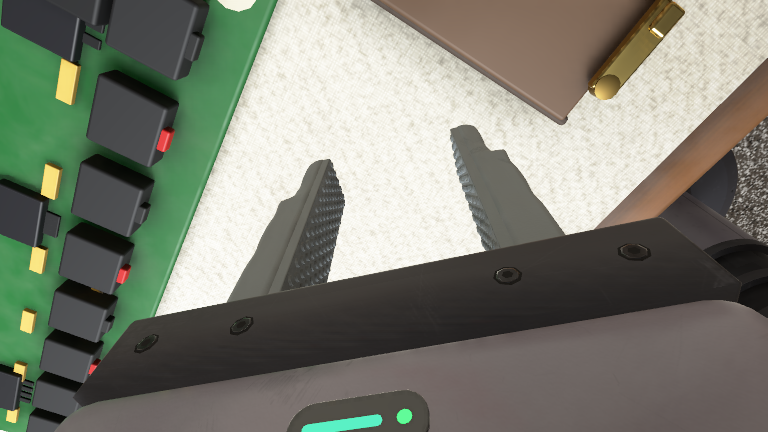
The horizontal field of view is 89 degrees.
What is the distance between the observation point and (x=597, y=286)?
60mm

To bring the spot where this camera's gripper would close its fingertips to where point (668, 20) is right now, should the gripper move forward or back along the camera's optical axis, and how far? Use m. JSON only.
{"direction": "forward", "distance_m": 0.044}

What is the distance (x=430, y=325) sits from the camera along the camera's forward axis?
0.205 feet

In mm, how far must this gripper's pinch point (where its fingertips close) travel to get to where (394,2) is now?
121

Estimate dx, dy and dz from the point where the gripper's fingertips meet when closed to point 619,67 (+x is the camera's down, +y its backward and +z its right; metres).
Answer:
(-0.070, -0.062, 0.143)

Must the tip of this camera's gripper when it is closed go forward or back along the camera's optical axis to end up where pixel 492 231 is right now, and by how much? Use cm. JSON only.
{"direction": "back", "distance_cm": 8.4}

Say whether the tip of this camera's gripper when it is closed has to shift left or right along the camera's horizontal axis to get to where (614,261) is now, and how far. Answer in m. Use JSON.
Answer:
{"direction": "right", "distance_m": 0.033}

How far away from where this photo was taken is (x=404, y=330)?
0.063 meters

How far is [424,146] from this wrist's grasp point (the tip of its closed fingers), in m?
0.162

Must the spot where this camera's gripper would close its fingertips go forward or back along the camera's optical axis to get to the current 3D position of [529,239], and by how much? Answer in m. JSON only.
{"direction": "back", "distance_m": 0.093}

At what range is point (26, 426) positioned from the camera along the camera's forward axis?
544 mm

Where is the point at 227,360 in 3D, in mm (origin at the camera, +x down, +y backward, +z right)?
(25, -68, -27)

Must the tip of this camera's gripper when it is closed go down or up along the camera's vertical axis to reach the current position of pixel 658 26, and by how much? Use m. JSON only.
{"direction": "up", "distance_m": 0.088}

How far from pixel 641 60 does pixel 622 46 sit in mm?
15

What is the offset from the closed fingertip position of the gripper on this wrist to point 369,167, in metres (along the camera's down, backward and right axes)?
(-0.020, -0.166, -0.018)

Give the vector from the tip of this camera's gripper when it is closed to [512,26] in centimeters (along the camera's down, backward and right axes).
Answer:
(-9.6, -6.2, 7.6)

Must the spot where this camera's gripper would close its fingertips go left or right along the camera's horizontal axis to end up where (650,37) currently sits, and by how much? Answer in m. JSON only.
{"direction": "right", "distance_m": 0.157}

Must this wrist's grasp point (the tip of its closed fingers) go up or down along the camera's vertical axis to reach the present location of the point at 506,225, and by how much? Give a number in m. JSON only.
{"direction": "down", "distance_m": 0.026}

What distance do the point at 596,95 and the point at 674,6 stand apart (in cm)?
5.9

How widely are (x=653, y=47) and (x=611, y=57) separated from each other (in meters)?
0.023
